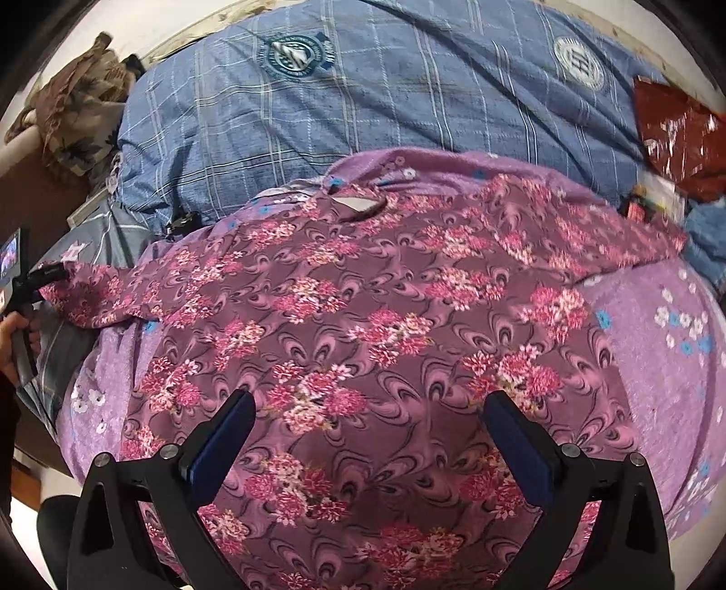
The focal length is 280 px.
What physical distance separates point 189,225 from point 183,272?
196 millimetres

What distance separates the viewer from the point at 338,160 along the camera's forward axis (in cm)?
40.4

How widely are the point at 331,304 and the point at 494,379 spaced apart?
0.497 ft

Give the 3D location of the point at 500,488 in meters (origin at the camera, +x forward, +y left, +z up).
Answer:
(0.136, -0.083, -0.112)

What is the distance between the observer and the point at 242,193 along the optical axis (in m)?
0.442

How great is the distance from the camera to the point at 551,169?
0.326 meters

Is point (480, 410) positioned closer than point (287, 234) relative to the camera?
Yes

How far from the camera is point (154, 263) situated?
37.0cm

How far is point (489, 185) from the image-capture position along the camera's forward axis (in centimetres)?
32.8

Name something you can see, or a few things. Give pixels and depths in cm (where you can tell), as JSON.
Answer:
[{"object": "collar", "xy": [358, 204], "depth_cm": 36.0}, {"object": "blue quilt", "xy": [363, 105], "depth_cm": 35.7}, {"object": "red bag", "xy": [681, 135]}, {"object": "shirt", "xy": [386, 327], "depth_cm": 22.8}, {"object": "purple blanket", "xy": [671, 363]}]

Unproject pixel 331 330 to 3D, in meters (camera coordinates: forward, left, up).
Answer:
(0.232, 0.031, -0.017)

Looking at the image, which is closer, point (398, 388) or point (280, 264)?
point (398, 388)

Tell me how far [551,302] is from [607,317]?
0.078m

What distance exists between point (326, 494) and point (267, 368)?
0.354 feet

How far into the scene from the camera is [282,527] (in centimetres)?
13.8

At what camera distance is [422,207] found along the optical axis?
35.6 centimetres

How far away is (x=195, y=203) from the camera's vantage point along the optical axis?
44.7 centimetres

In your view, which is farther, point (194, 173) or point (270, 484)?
point (194, 173)
